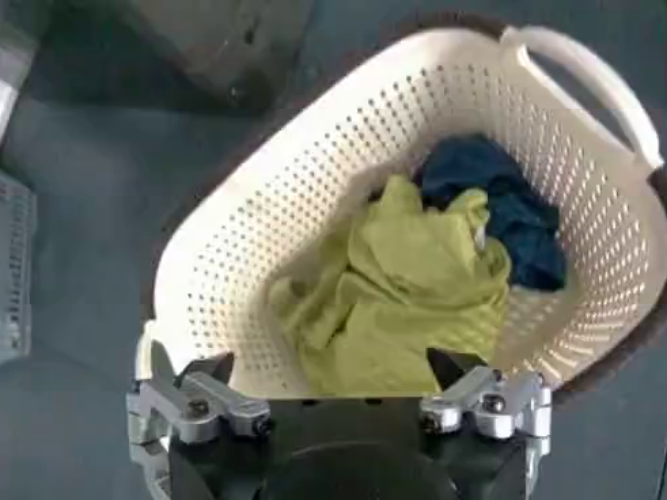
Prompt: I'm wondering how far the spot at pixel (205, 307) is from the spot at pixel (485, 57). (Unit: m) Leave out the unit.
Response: 0.310

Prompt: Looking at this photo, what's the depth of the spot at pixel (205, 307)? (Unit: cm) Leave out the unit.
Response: 41.8

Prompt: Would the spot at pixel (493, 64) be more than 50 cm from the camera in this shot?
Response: No

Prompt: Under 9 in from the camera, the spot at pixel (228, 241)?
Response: No

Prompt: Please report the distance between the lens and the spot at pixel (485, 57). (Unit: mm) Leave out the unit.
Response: 306

